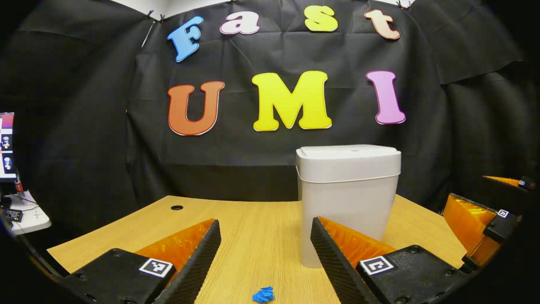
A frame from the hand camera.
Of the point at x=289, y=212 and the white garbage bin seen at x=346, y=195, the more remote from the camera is the point at x=289, y=212.
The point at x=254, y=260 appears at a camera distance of 14.3 inches.
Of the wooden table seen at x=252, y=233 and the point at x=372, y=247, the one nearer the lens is the point at x=372, y=247.
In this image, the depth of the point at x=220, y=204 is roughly 28.6 inches.
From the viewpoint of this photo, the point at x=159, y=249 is 3.5 inches away.
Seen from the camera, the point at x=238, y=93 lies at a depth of 31.2 inches.
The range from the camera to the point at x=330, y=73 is 29.1 inches.
